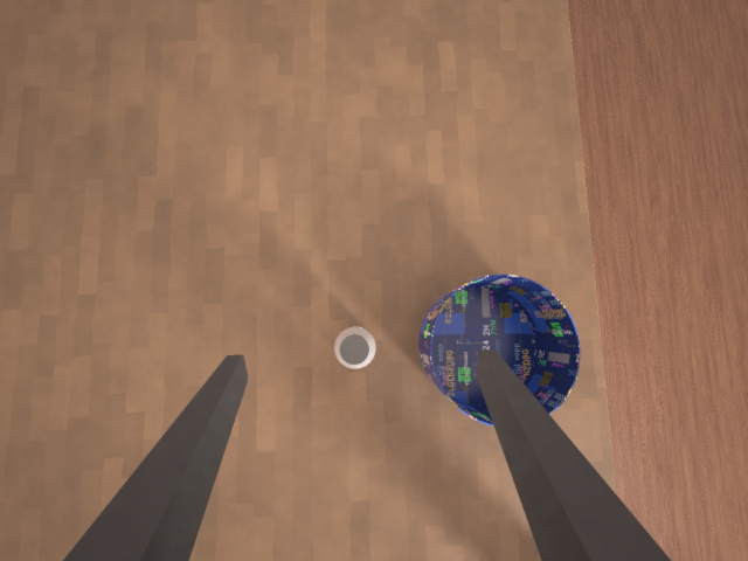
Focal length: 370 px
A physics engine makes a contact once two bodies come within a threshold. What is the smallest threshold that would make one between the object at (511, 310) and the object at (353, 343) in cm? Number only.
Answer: 5.7
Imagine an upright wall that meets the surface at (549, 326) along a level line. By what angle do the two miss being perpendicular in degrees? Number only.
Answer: 89
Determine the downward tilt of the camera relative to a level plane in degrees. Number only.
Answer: 83
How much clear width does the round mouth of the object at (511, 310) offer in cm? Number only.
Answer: 15.8
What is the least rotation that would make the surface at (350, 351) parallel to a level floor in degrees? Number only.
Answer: 0
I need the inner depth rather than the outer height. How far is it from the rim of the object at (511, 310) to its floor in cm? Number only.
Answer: 9.7
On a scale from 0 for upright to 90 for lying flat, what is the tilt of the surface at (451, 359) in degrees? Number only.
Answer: 90
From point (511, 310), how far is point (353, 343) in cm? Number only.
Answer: 24.0
